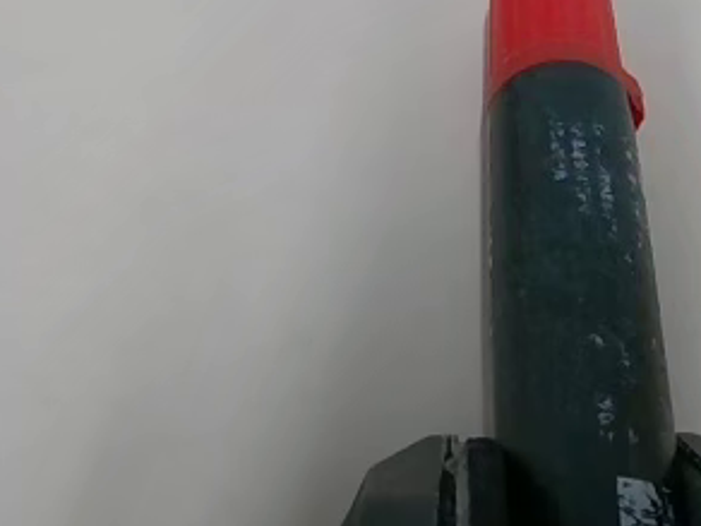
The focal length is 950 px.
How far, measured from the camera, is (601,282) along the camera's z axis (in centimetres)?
8.9

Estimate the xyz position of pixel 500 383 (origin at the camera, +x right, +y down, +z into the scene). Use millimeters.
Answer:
(14, 11, 87)

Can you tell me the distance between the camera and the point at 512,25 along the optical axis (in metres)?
0.114

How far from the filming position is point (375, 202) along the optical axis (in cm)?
12.7

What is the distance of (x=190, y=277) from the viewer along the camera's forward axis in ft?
0.404

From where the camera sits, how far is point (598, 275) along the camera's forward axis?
8.9cm

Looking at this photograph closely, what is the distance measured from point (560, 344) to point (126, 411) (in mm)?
54

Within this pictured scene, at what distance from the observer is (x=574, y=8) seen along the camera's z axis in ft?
0.374

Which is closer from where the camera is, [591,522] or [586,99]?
[591,522]

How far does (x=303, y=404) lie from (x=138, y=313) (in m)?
0.026

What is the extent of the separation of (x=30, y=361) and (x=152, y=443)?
0.066ft

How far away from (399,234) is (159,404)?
37 mm

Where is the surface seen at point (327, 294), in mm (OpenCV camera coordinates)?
(-3, 4, 119)

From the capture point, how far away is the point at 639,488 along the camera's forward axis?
75mm

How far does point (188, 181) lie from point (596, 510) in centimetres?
7.9

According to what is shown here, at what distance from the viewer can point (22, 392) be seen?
0.116 metres

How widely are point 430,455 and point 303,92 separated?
0.247 ft

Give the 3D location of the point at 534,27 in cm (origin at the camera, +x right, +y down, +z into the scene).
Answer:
(2.2, -2.7, 11.2)

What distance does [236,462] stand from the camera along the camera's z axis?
106mm
